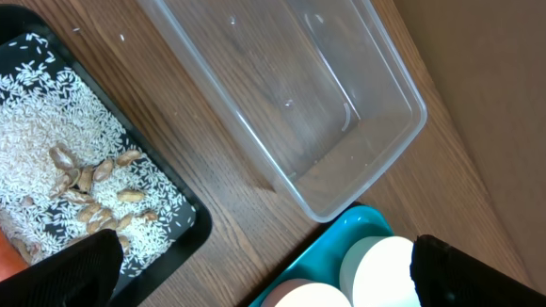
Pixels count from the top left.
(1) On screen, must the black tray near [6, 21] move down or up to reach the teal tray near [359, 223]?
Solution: down
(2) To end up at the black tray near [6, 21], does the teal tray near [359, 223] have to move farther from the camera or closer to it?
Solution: closer
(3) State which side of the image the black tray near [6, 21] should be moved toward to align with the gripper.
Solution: right
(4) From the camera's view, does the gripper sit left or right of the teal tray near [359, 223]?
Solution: left
